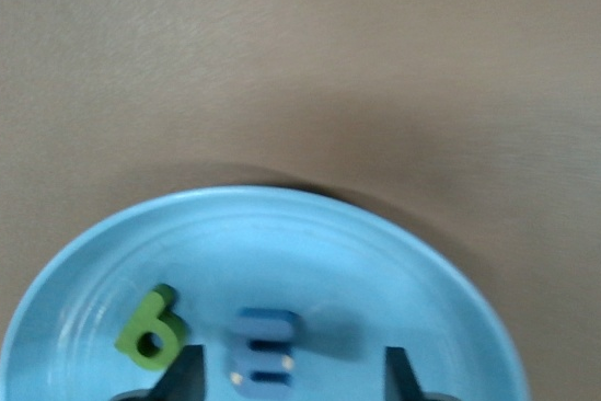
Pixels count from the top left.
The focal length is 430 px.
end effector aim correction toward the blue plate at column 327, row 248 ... 1.3 centimetres to the right and 5.2 centimetres up.
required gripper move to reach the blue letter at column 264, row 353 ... 1.1 centimetres to the left, 0.9 centimetres up and 0.3 centimetres forward.
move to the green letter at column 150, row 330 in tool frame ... 5.6 centimetres to the left, 1.8 centimetres up and 0.4 centimetres forward.
